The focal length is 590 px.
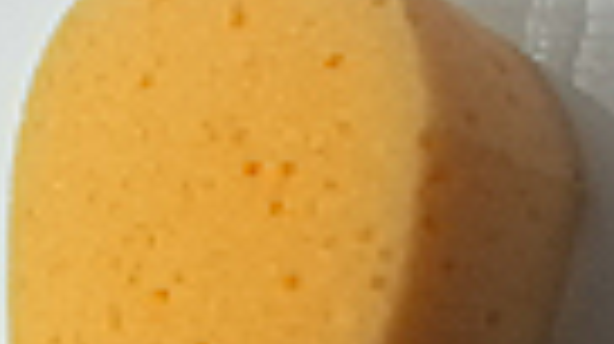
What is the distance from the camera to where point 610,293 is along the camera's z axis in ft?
0.388

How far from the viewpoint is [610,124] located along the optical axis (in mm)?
124

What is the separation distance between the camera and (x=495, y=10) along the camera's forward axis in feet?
0.466

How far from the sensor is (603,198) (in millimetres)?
121

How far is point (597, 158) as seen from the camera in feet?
0.405

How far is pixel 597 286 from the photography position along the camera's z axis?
11.9cm

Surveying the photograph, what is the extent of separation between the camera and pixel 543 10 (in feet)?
0.446
